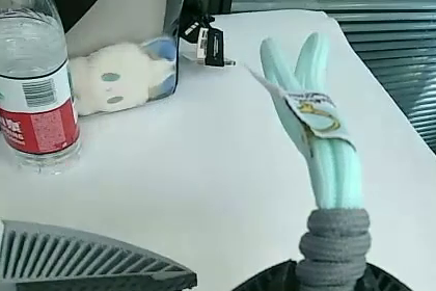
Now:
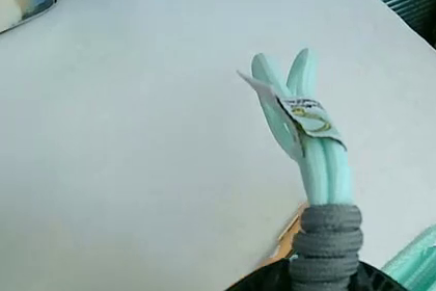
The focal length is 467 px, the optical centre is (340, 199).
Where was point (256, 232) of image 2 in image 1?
out of view
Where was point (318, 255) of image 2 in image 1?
moved
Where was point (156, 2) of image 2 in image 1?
[249, 109]
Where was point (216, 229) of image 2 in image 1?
out of view
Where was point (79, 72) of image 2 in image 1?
[180, 151]
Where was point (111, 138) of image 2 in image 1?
[194, 209]
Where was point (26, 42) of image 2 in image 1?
[144, 119]
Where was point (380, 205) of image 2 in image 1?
out of view
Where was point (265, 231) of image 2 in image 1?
out of view
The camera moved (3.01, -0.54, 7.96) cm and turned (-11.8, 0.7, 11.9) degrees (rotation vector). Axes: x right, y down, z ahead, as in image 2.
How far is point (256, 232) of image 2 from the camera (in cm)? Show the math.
In image 1: out of view, so can't triangulate
Estimated depth ≈ 37.0 cm
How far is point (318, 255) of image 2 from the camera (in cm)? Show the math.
In image 1: it moved, so can't triangulate
Estimated depth ≈ 12.9 cm
